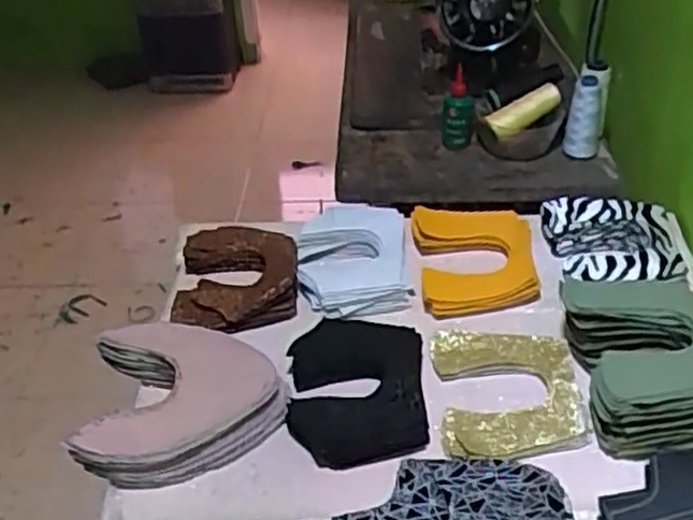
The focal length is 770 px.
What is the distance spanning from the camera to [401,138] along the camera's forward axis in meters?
1.220

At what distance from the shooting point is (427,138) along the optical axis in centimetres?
120.1

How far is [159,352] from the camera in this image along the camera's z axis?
0.750 m

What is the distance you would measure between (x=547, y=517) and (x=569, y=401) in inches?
5.79

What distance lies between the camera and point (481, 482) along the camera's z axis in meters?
0.632

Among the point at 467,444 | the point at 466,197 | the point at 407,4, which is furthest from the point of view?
the point at 407,4

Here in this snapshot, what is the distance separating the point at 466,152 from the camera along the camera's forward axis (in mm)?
1171

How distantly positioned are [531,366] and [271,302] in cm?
28.1

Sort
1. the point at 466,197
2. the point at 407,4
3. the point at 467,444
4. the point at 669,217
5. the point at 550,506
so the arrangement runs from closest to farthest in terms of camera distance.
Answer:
the point at 550,506
the point at 467,444
the point at 669,217
the point at 466,197
the point at 407,4

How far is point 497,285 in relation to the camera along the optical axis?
0.860m

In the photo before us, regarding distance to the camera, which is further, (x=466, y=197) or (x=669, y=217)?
(x=466, y=197)

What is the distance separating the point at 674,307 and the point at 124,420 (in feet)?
1.699

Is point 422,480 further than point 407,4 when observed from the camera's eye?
No

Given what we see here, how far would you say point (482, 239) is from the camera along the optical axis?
92.7cm

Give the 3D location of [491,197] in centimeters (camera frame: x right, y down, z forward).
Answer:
(20.4, -8.8, 108.6)

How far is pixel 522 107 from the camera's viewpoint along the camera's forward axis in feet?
3.684

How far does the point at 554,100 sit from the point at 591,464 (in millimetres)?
620

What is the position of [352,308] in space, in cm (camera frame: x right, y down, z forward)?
(0.7, 5.3, 84.3)

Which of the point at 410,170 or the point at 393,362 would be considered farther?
the point at 410,170

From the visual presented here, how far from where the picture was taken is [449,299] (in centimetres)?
84.6

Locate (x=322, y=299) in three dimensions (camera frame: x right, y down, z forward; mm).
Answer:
(-26, 43, 847)

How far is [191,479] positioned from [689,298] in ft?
1.613

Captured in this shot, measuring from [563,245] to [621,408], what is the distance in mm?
300
